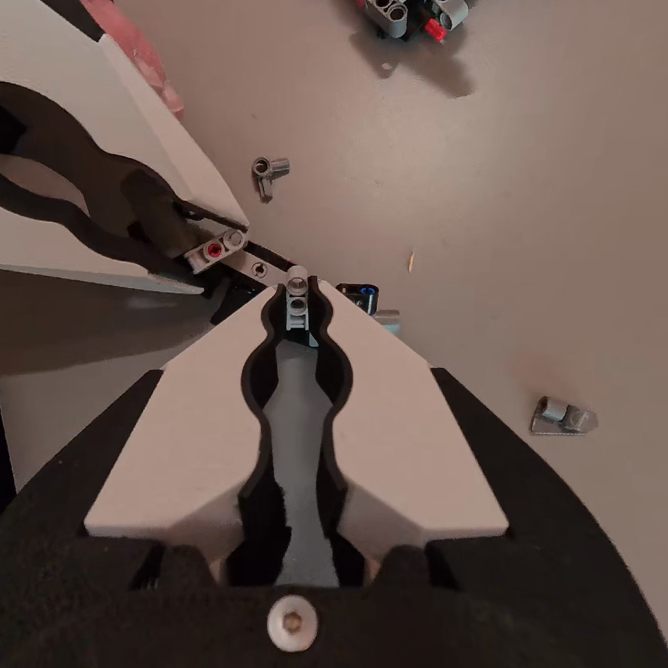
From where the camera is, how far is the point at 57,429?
17.5 centimetres

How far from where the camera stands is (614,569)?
2.49 inches

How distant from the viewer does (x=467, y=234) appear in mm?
174

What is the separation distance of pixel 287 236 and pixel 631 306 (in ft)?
0.44

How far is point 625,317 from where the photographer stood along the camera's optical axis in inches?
6.78

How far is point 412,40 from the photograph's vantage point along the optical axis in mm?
177

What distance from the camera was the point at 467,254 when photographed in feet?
0.57

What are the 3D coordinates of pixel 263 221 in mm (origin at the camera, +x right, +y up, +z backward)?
(-30, 47, -176)

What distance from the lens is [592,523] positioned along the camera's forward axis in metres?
0.07

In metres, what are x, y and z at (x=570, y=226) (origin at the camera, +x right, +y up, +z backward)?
(0.090, 0.042, -0.173)

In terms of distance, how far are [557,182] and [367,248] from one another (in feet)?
0.25

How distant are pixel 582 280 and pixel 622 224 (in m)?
0.03

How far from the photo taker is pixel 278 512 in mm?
172

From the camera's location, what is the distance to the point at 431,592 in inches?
2.13

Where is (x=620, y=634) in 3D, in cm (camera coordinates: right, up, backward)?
(3.4, -3.6, -5.6)
